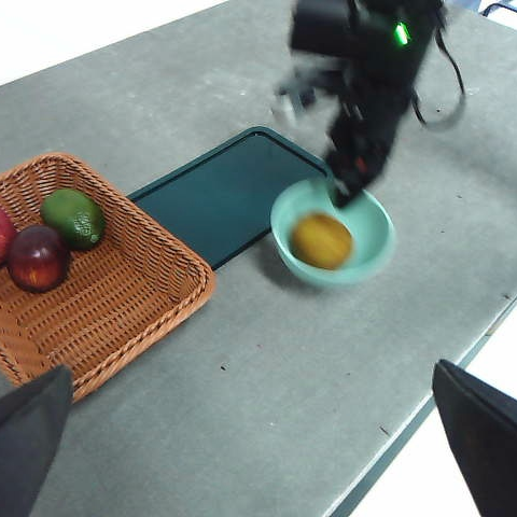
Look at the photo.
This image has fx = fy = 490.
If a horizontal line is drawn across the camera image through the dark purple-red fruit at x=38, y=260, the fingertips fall below it.
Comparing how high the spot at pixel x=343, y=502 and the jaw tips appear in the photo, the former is lower.
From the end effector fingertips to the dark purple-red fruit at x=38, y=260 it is 42cm.
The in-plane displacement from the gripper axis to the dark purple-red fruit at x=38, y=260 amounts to 21cm left and 10cm down.
